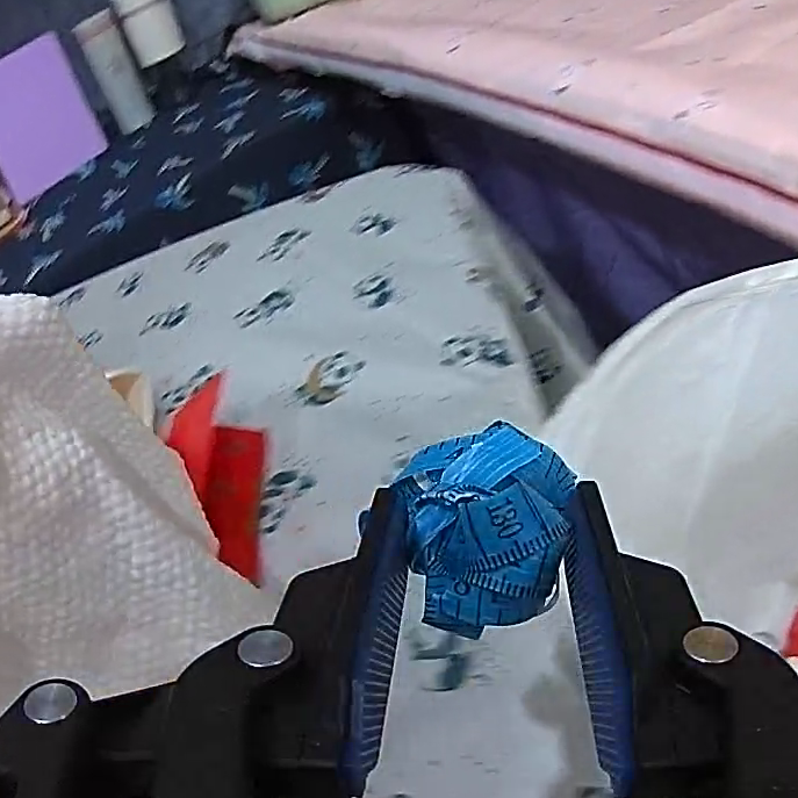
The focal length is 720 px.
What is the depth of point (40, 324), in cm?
14.5
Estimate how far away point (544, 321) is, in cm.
60.8
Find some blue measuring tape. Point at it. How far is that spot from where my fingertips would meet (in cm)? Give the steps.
Where the fingertips would meet: at (494, 533), depth ≈ 12.9 cm
Blue measuring tape: at (486, 498), depth ≈ 12.0 cm
Ahead = object depth - fingertip depth = 12.0 - 12.9 = -0.9 cm
Right of the fingertips ≈ -0.2 cm
Down from the fingertips ≈ -0.9 cm
Straight-line distance = sqrt(ahead^2 + right^2 + down^2) = sqrt((-0.9)^2 + (-0.2)^2 + (-0.9)^2) = 1.3 cm
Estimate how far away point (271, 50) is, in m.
0.850
